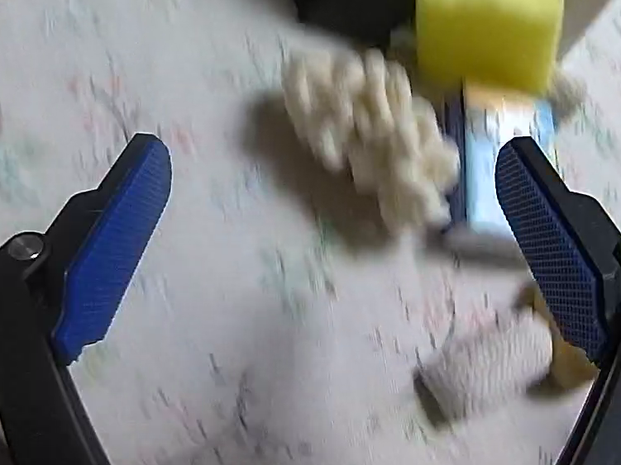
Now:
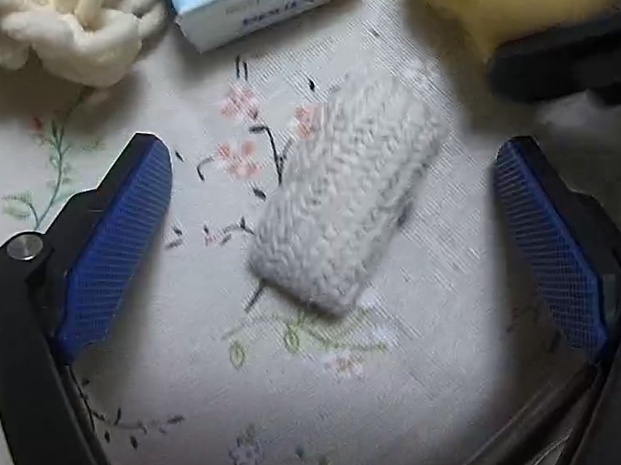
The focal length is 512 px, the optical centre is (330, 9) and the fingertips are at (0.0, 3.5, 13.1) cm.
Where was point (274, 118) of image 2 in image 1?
[460, 308]
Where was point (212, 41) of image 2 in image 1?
[456, 244]
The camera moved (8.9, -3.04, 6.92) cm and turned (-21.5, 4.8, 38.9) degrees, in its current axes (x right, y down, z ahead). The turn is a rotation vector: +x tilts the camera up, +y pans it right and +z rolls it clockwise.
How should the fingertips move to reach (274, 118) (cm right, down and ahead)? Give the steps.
Same point in image 1: (460, 308)
Lens distortion: too large to triangulate
Estimated depth ≈ 12.8 cm
Right of the camera = (x − centre x) × depth / focal length = (274 − 330) × 12.8 / 512 = -1.4 cm
Down from the camera = (y − centre y) × depth / focal length = (118 − 9) × 12.8 / 512 = 2.7 cm
Offset = (right, down, depth) − fingertips = (-1.4, 2.7, 12.8) − (0.0, 3.5, 13.1) = (-1.4, -0.8, -0.3) cm
Between the fingers? yes
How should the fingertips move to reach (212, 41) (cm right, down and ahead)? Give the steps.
Same point in image 1: (456, 244)
Lens distortion: too large to triangulate
Estimated depth ≈ 13.1 cm
Right of the camera = (x − centre x) × depth / focal length = (212 − 330) × 13.1 / 512 = -3.0 cm
Down from the camera = (y − centre y) × depth / focal length = (41 − 9) × 13.1 / 512 = 0.8 cm
Offset = (right, down, depth) − fingertips = (-3.0, 0.8, 13.1) − (0.0, 3.5, 13.1) = (-3.0, -2.7, 0.0) cm
Between the fingers? no
